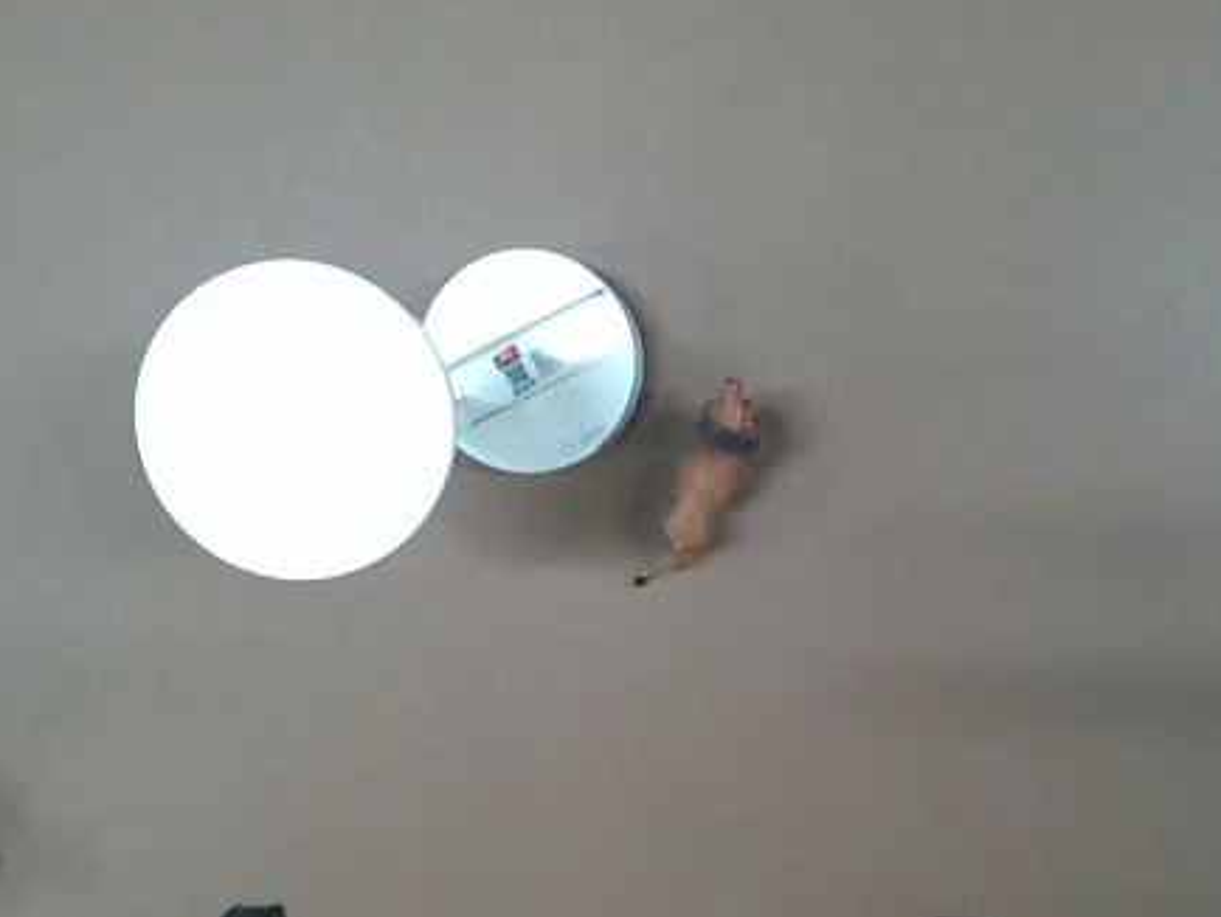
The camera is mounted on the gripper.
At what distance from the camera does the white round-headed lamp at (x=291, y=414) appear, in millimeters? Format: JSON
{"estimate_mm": 400}
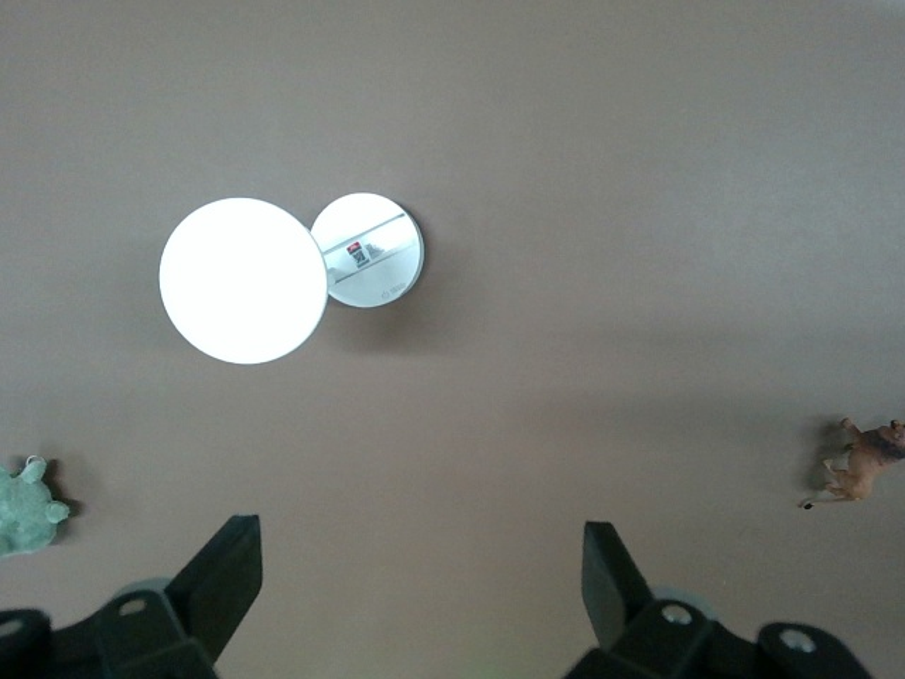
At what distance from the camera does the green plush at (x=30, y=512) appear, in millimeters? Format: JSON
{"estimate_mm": 643}
